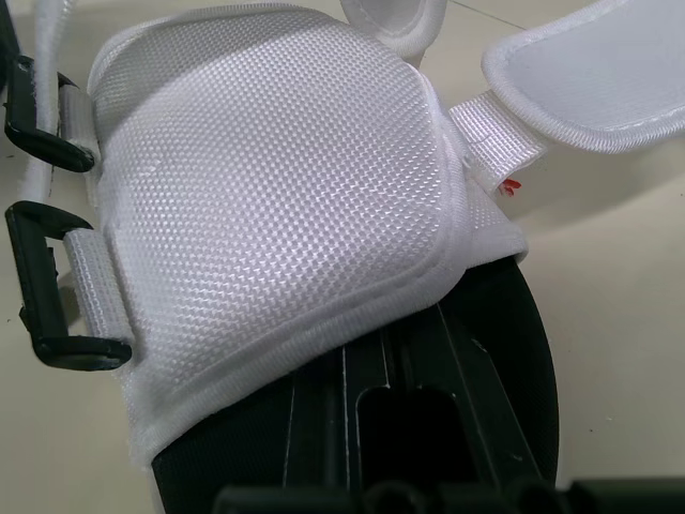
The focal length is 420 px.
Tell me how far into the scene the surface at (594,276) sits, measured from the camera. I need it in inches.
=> About 4.4 in
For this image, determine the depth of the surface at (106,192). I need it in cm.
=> About 8.5 cm
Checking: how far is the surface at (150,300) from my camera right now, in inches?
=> About 2.7 in
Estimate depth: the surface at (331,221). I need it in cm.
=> About 6.6 cm
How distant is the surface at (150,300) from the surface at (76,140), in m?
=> About 0.043 m
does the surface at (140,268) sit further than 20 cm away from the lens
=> No
